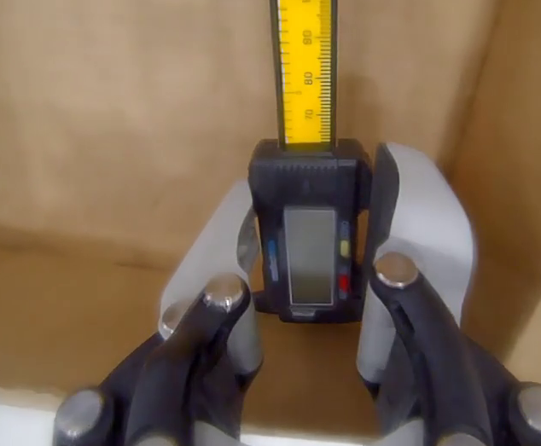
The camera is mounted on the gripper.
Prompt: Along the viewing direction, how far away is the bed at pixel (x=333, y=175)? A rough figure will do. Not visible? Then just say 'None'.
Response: None

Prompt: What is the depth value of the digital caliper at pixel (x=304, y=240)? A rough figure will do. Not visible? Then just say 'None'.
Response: Roughly 12cm.

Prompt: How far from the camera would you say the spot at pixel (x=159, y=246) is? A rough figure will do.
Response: Roughly 18cm.

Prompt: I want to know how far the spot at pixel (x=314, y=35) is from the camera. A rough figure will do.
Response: Roughly 9cm.

